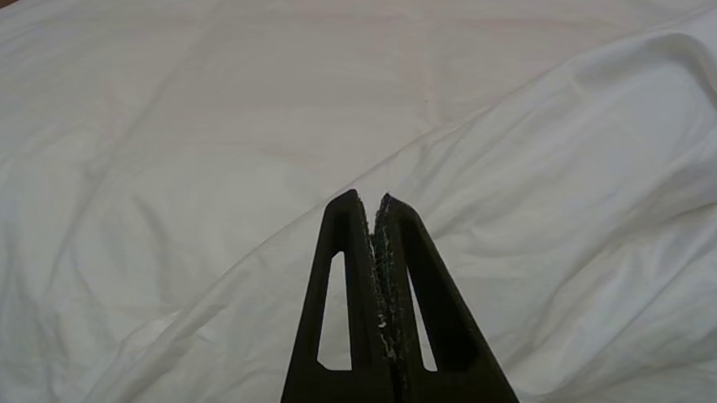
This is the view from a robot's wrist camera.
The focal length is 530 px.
Operator: Point (598, 213) is it farther from camera than point (283, 101)?
Robot: nope
Operator: Point (284, 128) is it farther from camera than point (539, 96)?
Robot: yep
Operator: Point (141, 249) is it farther from camera than point (635, 176)?
Robot: yep
Operator: I'd like to know the distance between point (635, 176) and point (141, 249).
Robot: about 13 inches
Operator: What's the depth of point (164, 235) in this frame?
Robot: about 15 inches
Operator: Q: distance between point (283, 101) and point (598, 213)?
Robot: about 13 inches
Operator: distance point (539, 96) and point (164, 235)
Robot: about 11 inches
